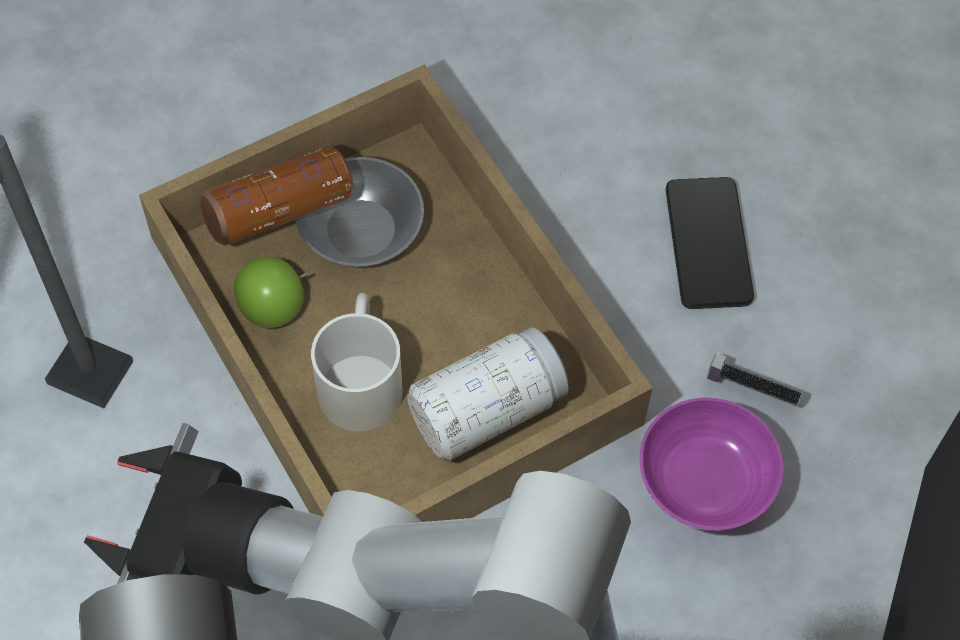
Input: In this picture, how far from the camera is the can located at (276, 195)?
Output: 1.53 metres
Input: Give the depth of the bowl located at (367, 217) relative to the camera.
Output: 1.62 metres
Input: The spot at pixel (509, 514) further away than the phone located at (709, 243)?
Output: No
